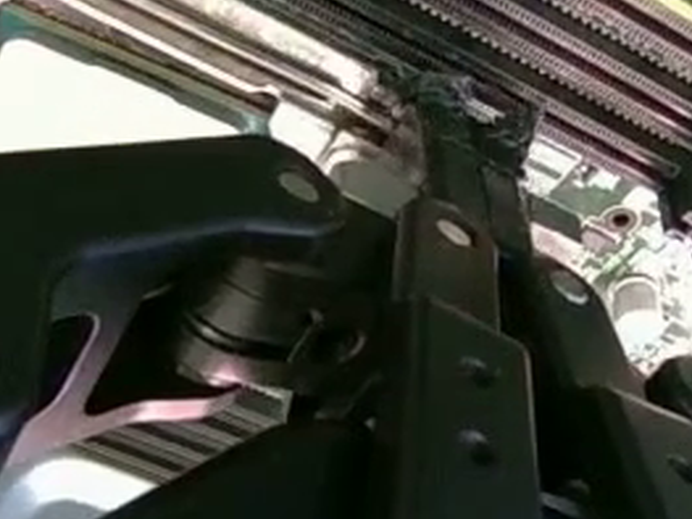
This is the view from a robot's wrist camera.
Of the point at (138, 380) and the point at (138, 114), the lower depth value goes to the point at (138, 380).
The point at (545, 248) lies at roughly 7 inches from the camera.
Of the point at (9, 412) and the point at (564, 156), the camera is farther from the point at (564, 156).
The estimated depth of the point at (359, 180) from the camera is 5 inches.
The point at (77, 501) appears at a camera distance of 9 inches.
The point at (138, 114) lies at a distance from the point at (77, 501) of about 4 inches.
